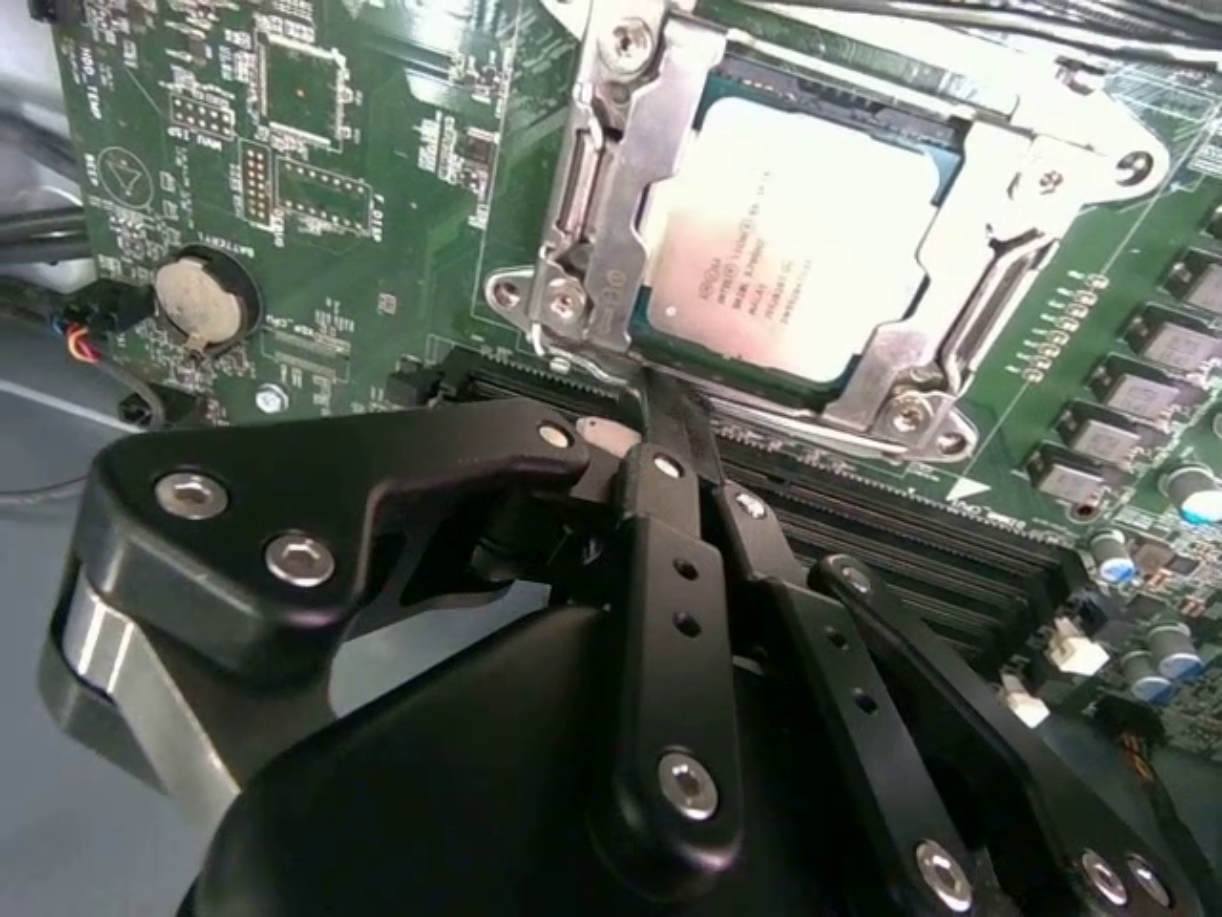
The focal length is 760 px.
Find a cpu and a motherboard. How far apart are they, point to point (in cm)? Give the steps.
Cpu: pixel (793, 239), depth ≈ 12.9 cm
Motherboard: pixel (342, 115), depth ≈ 14.1 cm
Difference across the image ≈ 8.6 cm
Depth difference = 14.1 − 12.9 = 1.2 cm
Straight-line distance = √(difference across the image² + depth difference²) = √(8.6² + 1.2²) = 8.7 cm
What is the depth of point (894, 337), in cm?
13.7
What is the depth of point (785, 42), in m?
0.116
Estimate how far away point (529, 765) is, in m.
0.068
